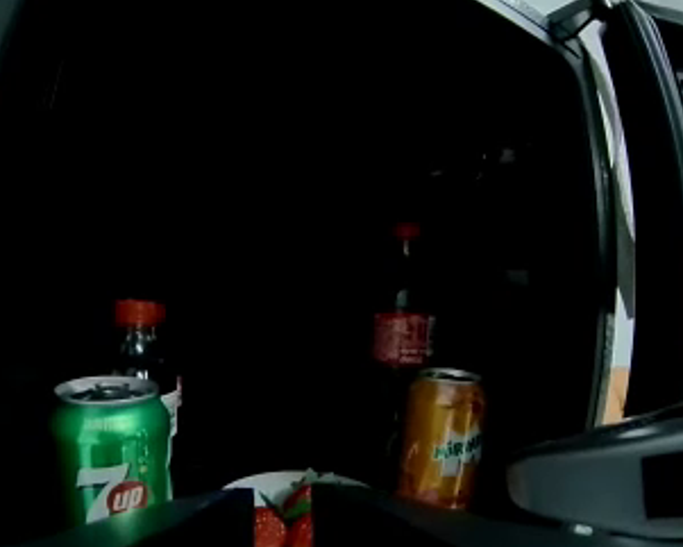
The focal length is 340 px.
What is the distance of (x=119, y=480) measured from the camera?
115 millimetres

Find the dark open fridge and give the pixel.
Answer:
(298, 114)

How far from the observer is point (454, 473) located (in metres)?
0.22

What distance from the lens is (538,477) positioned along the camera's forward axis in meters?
0.11

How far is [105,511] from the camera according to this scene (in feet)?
0.35

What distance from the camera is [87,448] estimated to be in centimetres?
11.0

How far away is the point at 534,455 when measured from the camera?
0.11 metres
